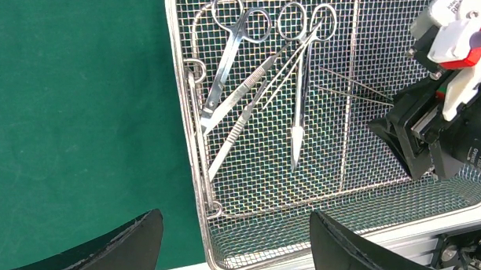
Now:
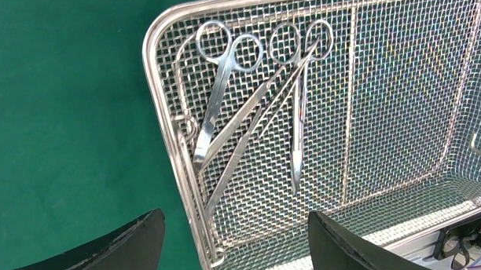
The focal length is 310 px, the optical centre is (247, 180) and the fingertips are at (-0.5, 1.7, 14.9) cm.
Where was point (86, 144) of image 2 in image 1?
[104, 93]
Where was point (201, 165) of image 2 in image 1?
[207, 128]
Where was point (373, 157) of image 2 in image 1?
[371, 146]
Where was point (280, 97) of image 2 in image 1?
[284, 72]
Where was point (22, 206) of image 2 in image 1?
[39, 145]
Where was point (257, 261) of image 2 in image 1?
[253, 237]
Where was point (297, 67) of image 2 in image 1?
[301, 45]
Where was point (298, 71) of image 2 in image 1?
[302, 48]
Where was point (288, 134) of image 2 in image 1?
[290, 110]
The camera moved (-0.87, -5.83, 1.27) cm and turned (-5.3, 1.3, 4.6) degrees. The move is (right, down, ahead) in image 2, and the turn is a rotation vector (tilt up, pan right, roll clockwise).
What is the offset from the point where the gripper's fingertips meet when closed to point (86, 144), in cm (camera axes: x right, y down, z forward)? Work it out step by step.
Match in image 1: (104, 93)
Lens distortion: small
Without the rotation = (104, 93) rotated by (5.3, -1.3, -4.6) degrees = (83, 73)
Shift in y = 73 - 144 = -71 px
Pixels from centre = 73 - 180 = -107 px
Depth = (focal length * move down - pixels from centre * move ahead) / shift = (310 * (-5.83) - (-107) * 1.27) / (-71) = (-1807.3 - (-135.89)) / (-71) = -1671.41 / (-71) = 23.5 cm
Right of the camera ~ -12.4 cm
Down from the camera ~ -2.8 cm
Offset = (right, down, depth) - fingertips = (-12.4, -2.8, 23.5) - (-0.5, 1.7, 14.9) = (-11.9, -4.5, 8.6) cm
Between the fingers? no
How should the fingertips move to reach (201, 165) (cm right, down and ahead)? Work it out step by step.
Match in image 1: (207, 128)
Lens distortion: small
Without the rotation = (207, 128) rotated by (5.3, -1.3, -4.6) degrees = (194, 102)
Shift in y = 102 - 165 = -63 px
Pixels from centre = 102 - 180 = -78 px
Depth = (focal length * move down - pixels from centre * move ahead) / shift = (310 * (-5.83) - (-78) * 1.27) / (-63) = (-1807.3 - (-99.06)) / (-63) = -1708.24 / (-63) = 27.1 cm
Right of the camera = (x - centre x) * depth / focal length = (201 - 247) * 27.1 / 310 = -4.0 cm
Down from the camera = (y - centre y) * depth / focal length = (165 - 180) * 27.1 / 310 = -1.3 cm
Offset = (right, down, depth) - fingertips = (-4.0, -1.3, 27.1) - (-0.5, 1.7, 14.9) = (-3.5, -3.0, 12.2) cm
Between the fingers? no
